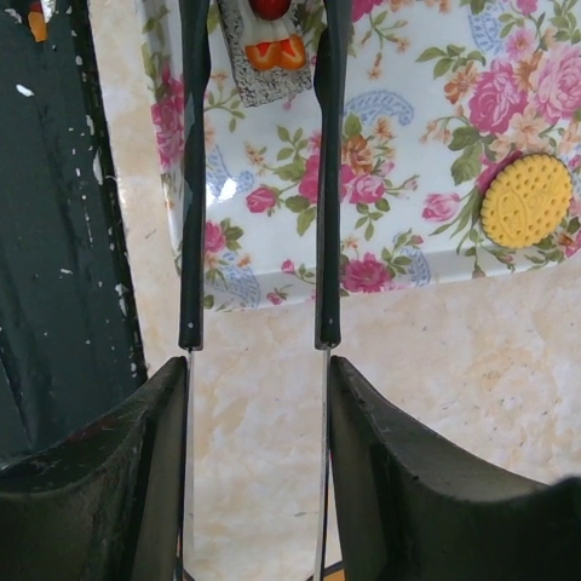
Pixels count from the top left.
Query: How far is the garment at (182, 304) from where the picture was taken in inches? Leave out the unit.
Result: garment not found
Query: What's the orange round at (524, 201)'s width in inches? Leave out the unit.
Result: 1.9
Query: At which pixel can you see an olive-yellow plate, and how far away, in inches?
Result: can't see any olive-yellow plate
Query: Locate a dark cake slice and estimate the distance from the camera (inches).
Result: (270, 85), 7.2 inches
